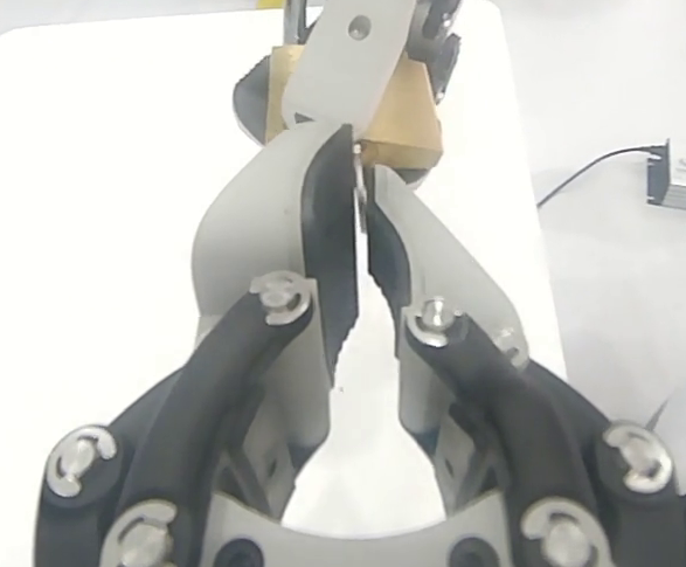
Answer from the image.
measured depth of the spot at (633, 296) (m) = 1.016
the spot at (33, 265) depth value (m) = 0.439
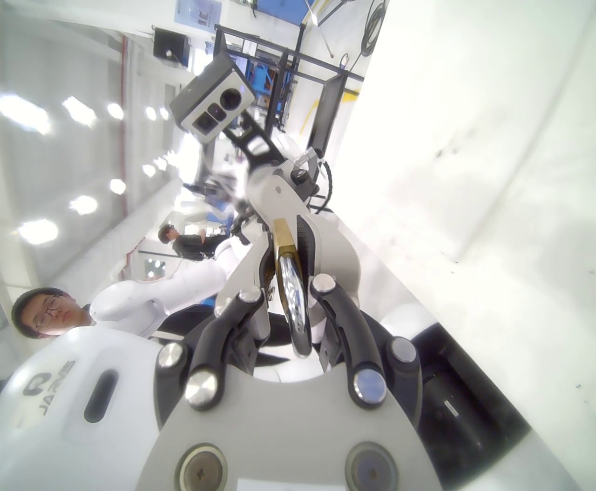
measured depth of the spot at (415, 263) (m) = 0.329
the brass padlock at pixel (281, 236) depth value (m) = 0.125
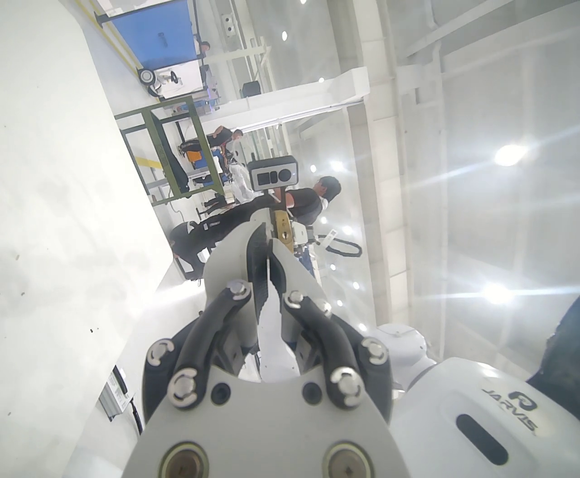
measured depth of the spot at (395, 336) (m) = 0.500
the spot at (323, 346) depth value (m) = 0.071
